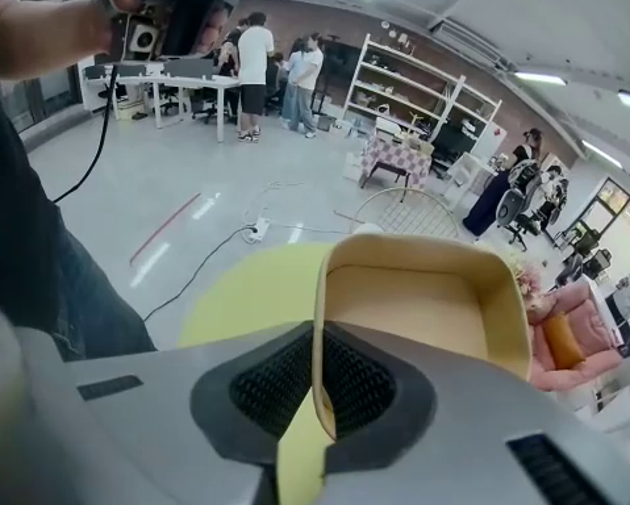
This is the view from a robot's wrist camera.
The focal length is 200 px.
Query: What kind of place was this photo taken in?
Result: It was taken indoors, in what looks like an open office or workshop space.
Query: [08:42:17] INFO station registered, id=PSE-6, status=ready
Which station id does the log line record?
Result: PSE-6
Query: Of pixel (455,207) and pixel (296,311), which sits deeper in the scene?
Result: pixel (455,207)
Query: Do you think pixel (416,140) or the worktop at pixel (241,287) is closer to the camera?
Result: worktop at pixel (241,287)
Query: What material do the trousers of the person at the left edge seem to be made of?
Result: They seem to be made of blue denim.
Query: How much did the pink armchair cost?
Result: The photo can't tell us what the armchair cost.
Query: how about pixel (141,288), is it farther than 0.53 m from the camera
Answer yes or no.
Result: Yes.
